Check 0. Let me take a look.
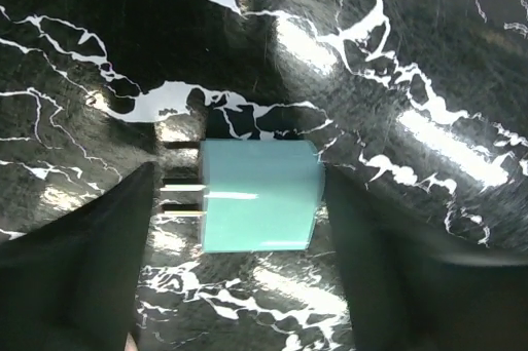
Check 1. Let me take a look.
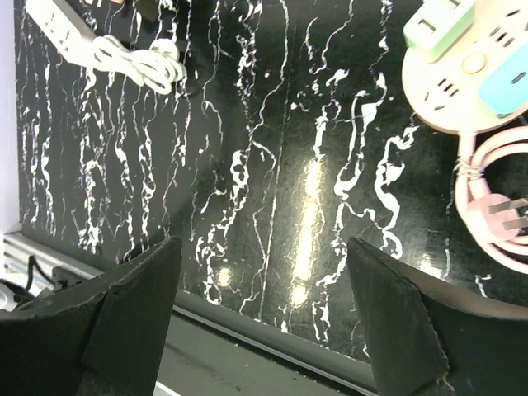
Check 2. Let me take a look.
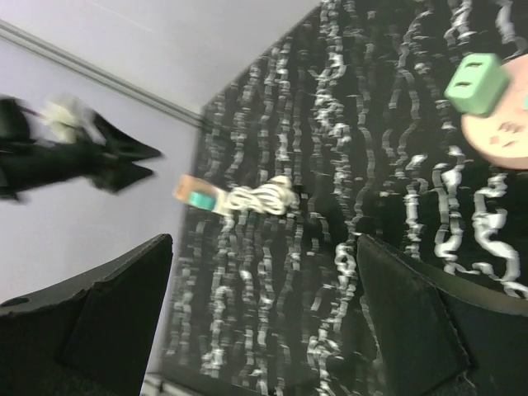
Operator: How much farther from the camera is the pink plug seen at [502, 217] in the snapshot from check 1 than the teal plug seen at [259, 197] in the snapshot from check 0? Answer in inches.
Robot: 3.8 inches
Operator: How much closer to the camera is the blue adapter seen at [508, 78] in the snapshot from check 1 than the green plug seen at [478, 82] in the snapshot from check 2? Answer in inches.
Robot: 2.9 inches
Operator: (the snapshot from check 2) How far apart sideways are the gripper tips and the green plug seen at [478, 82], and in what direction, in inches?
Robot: 7.1 inches to the right
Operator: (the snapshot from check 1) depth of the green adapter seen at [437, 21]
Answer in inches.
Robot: 8.2 inches
